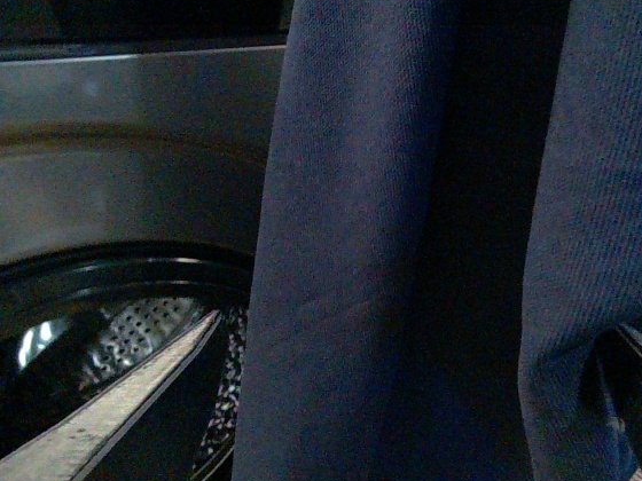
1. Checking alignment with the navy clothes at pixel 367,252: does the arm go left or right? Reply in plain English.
Left.
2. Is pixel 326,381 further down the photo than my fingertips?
Yes.
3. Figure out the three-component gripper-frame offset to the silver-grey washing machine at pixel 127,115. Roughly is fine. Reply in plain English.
5 in to the left, 0 in up and 6 in forward in the gripper frame.
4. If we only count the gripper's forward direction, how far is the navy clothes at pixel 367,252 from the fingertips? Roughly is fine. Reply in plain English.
1 in.
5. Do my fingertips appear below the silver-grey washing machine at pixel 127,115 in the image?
Yes.
